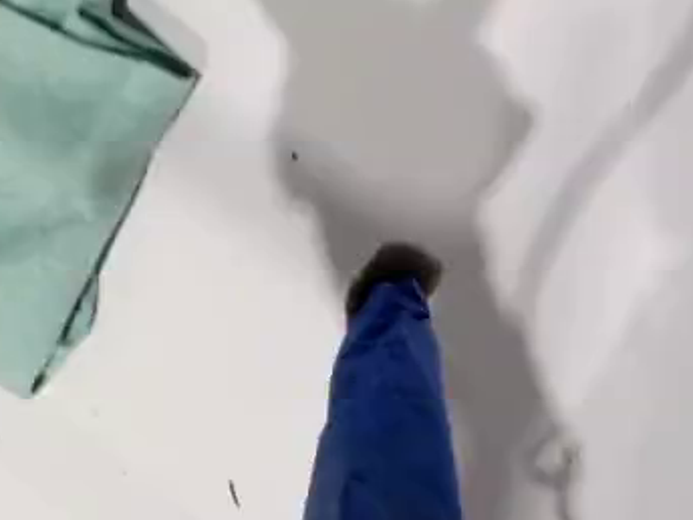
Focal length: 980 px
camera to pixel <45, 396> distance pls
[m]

0.377

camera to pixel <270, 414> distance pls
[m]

0.352

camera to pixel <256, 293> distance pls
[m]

0.345

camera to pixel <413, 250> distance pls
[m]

0.324

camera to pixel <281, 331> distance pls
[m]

0.345

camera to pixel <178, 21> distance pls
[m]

0.330

